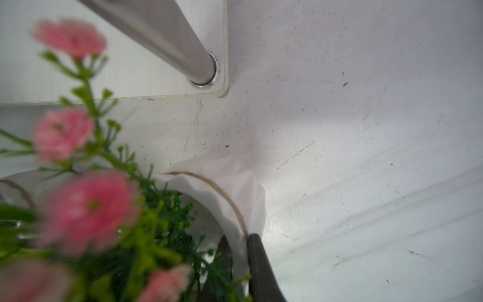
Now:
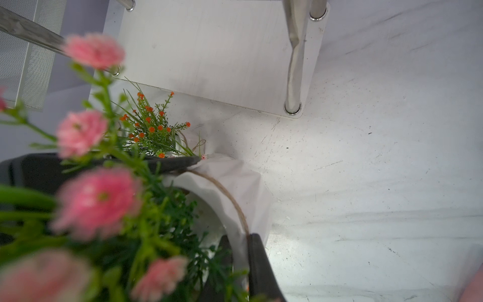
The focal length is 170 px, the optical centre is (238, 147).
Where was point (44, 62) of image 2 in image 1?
out of view
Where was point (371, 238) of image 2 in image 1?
[382, 244]
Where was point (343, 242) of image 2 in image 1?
[345, 264]
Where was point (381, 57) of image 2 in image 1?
out of view
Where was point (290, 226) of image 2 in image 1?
hidden
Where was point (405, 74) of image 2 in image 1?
out of view
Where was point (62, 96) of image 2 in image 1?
out of view
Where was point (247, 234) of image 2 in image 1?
on the gripper
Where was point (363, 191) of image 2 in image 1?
[356, 178]
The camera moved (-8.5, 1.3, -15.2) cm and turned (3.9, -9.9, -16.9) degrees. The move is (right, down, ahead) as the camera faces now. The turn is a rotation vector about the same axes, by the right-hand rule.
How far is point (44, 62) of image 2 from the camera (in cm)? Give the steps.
Same point in image 1: out of view, so can't triangulate
Depth: about 40.9 cm
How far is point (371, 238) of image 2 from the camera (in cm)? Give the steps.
Same point in image 1: (382, 244)
Lens distortion: small, but non-square pixels can throw off triangulation
Depth: about 31.5 cm
